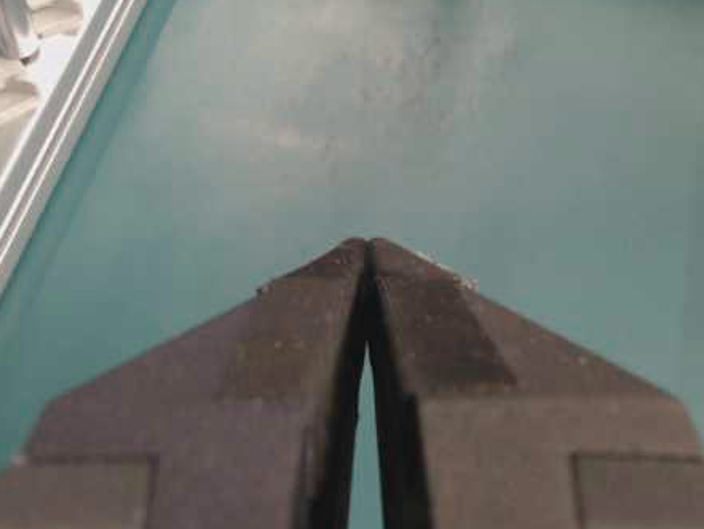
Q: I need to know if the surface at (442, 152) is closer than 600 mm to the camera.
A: yes
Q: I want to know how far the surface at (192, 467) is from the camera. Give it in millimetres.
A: 75 mm
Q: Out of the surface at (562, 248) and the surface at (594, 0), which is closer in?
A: the surface at (562, 248)
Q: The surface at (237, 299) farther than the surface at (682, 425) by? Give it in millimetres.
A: 194 mm
